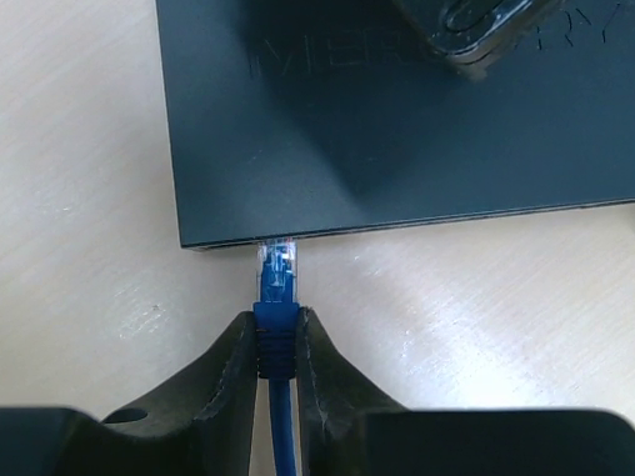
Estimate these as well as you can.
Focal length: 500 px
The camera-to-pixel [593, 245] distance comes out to 16.7 cm.
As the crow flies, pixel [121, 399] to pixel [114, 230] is 5.6 cm.
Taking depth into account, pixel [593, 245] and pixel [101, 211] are 16.3 cm apart.
